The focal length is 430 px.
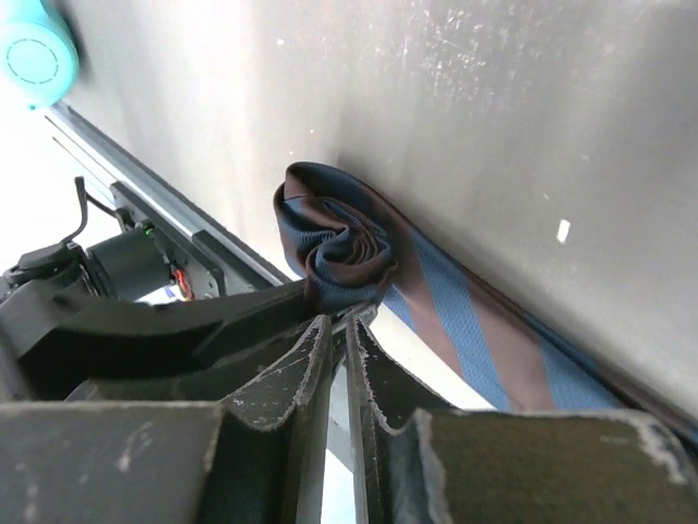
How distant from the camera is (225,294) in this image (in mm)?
367

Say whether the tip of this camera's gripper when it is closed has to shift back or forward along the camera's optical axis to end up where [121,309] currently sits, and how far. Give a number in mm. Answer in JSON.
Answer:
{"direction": "back", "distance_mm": 18}

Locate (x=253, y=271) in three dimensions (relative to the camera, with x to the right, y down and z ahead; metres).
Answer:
(-0.074, 0.004, 0.334)

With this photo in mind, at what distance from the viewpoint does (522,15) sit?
11.7cm

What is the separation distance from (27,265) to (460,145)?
332 mm

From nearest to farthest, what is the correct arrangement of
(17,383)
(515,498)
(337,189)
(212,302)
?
(515,498) < (17,383) < (212,302) < (337,189)

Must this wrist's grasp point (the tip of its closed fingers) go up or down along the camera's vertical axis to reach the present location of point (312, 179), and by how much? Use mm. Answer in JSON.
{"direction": "up", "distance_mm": 58}

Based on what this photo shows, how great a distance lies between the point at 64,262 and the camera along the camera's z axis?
33.8 centimetres

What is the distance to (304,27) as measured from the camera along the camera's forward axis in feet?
0.574

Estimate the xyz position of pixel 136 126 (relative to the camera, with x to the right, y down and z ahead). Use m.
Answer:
(-0.175, -0.115, 0.349)

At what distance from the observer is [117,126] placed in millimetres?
382

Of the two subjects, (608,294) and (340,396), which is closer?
(608,294)

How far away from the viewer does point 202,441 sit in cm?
3.2

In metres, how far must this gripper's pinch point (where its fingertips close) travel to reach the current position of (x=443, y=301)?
0.048

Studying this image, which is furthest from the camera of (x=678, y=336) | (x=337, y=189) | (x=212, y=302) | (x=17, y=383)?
(x=337, y=189)

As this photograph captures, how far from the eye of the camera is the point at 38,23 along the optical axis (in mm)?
321

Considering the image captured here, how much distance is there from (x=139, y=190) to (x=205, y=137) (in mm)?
179

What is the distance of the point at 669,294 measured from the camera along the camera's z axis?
0.402 ft

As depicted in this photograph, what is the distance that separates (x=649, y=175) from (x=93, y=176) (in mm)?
563

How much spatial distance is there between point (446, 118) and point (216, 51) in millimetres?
144

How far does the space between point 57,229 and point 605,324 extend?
0.744 meters

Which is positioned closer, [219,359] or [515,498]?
[515,498]

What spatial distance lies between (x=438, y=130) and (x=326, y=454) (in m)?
0.297

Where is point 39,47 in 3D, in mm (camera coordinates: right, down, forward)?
(-239, -169, 327)

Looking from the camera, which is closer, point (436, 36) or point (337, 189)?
point (436, 36)

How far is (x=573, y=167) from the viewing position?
0.126m

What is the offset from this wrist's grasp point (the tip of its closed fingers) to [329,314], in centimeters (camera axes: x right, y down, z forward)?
(-0.4, -0.1, 1.8)
